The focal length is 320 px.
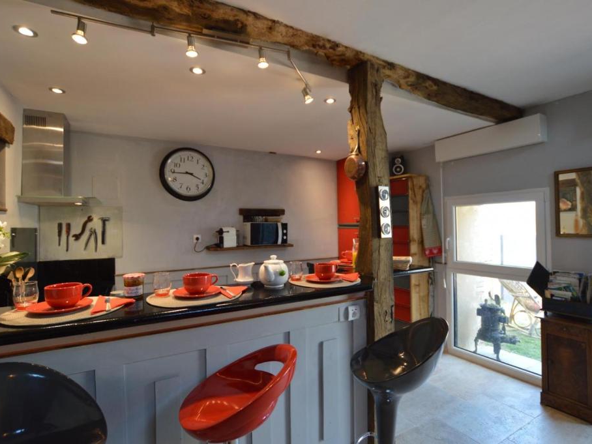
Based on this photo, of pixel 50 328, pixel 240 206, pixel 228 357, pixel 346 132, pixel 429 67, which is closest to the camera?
pixel 50 328

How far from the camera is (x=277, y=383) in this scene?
108 centimetres

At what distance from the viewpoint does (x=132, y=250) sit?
3.39m

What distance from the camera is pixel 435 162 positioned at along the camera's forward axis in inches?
150

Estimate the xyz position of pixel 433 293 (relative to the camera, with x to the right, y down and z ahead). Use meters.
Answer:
(1.66, 0.86, 3.82)

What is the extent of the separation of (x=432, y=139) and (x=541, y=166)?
1113 millimetres

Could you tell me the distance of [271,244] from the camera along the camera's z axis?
13.1ft

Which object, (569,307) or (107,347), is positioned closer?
(107,347)

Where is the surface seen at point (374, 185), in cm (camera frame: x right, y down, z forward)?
(49, -23, 196)

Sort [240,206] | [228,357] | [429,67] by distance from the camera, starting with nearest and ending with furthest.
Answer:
[228,357] → [429,67] → [240,206]

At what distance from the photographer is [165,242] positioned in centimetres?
357

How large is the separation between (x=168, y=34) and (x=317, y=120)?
1.61 m

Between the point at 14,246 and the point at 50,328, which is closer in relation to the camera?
the point at 50,328

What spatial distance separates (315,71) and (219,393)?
186cm

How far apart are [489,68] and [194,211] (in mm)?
3105

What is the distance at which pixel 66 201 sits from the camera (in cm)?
262

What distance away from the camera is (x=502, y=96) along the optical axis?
8.87ft

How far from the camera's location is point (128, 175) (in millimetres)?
3392

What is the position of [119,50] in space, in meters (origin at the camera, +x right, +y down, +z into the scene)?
(-0.97, -0.94, 1.73)

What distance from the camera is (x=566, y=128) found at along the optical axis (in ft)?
8.89

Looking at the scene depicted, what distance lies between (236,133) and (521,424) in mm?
3493

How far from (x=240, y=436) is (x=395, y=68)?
2.19 m

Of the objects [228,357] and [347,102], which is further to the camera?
[347,102]
